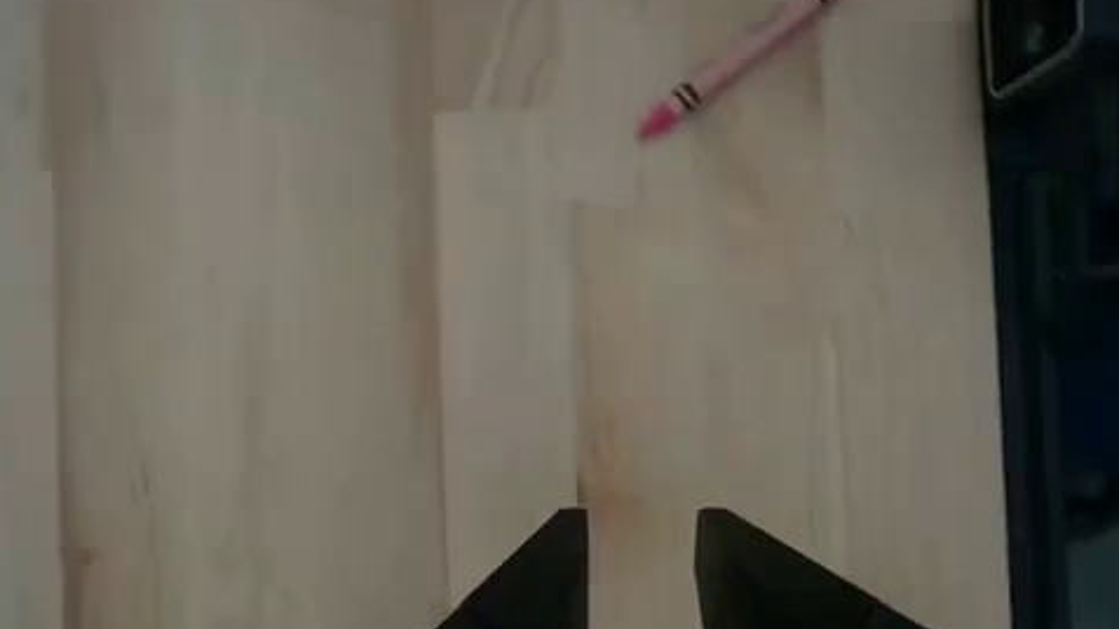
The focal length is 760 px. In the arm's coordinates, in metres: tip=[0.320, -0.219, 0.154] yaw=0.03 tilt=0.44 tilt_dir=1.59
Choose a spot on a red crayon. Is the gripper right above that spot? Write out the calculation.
Red crayon: at (700, 88)
Where the gripper would land: (610, 509)
Gap right in the picture ≈ 0.031 m
Gap up in the picture ≈ 0.148 m
Picture right, in the arm's axes = (cos(yaw), sin(yaw)) = (cos(0.03), sin(0.03)) = (1.000, 0.030)
Picture up, in the arm's axes = (-sin(yaw), cos(yaw)) = (-0.030, 1.000)
Move = gap right × picture right + gap up × picture up = 0.031 × (1.000, 0.030) + 0.148 × (-0.030, 1.000) = (0.027, 0.149) m
Goal = tip + move = (0.320, -0.219) + (0.027, 0.149) = (0.347, -0.070) m
Length of the move = √(0.027² + 0.149²) = 0.151 m
Lined up (within 0.02 m)? 0.151 ≥ 0.02, so no
